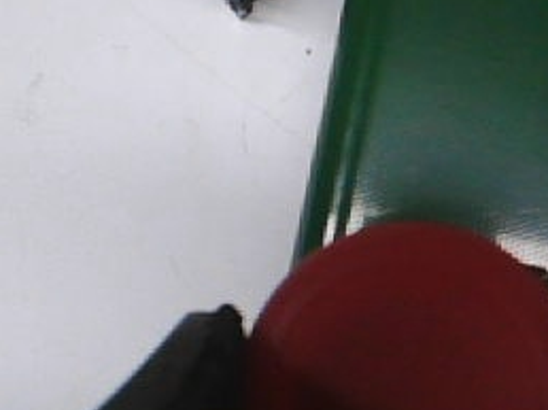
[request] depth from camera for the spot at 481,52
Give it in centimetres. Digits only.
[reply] 19.1
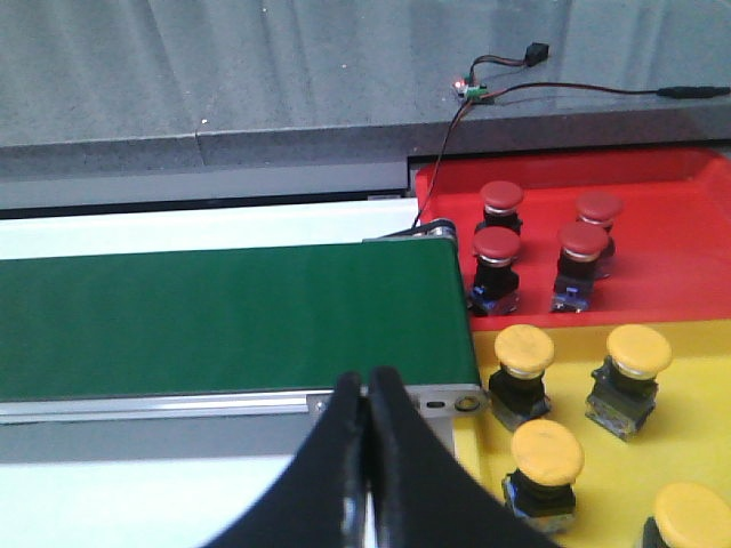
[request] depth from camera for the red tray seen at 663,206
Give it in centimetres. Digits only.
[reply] 59.6
